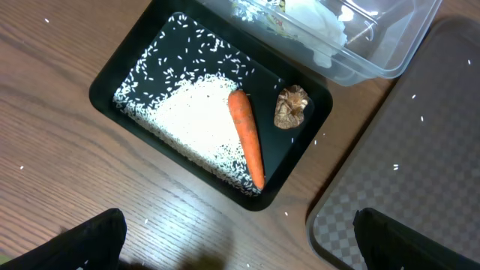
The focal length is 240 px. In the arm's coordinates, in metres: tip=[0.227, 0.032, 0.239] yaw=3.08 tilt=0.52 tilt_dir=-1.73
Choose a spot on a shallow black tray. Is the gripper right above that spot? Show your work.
Shallow black tray: at (282, 153)
Where the gripper would land: (230, 170)
Error right in the image ≈ 0.073 m
Error up in the image ≈ 0.025 m
Image right, in the arm's axes = (cos(yaw), sin(yaw)) = (cos(3.08), sin(3.08)) = (-0.998, 0.062)
Image up, in the arm's axes = (-sin(yaw), cos(yaw)) = (-0.062, -0.998)
Move = error right * image right + error up * image up = 0.073 * (-0.998, 0.062) + 0.025 * (-0.062, -0.998) = (-0.074, -0.020) m
Goal = tip + move = (0.227, 0.032) + (-0.074, -0.020) = (0.153, 0.012) m
Length of the move = sqrt((-0.074)^2 + (-0.020)^2) = 0.077 m
Lined up (within 0.02 m)? 0.077 >= 0.02, so no
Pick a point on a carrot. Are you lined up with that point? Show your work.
Carrot: at (238, 103)
Where the gripper would land: (230, 170)
Error right in the image ≈ 0.009 m
Error up in the image ≈ 0.089 m
Image right, in the arm's axes = (cos(yaw), sin(yaw)) = (cos(3.08), sin(3.08)) = (-0.998, 0.062)
Image up, in the arm's axes = (-sin(yaw), cos(yaw)) = (-0.062, -0.998)
Move = error right * image right + error up * image up = 0.009 * (-0.998, 0.062) + 0.089 * (-0.062, -0.998) = (-0.014, -0.088) m
Goal = tip + move = (0.227, 0.032) + (-0.014, -0.088) = (0.213, -0.056) m
Length of the move = sqrt((-0.014)^2 + (-0.088)^2) = 0.089 m
Lined up (within 0.02 m)? 0.089 >= 0.02, so no
